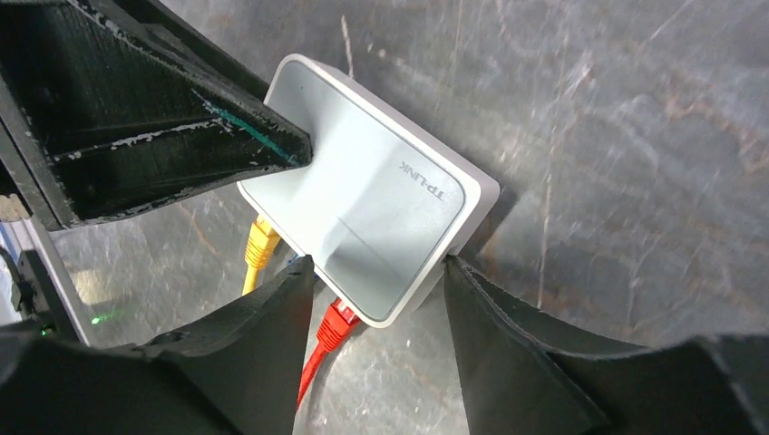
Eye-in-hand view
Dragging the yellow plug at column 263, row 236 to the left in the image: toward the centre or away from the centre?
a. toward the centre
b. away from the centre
b
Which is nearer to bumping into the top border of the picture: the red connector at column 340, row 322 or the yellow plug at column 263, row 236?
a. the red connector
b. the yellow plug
b
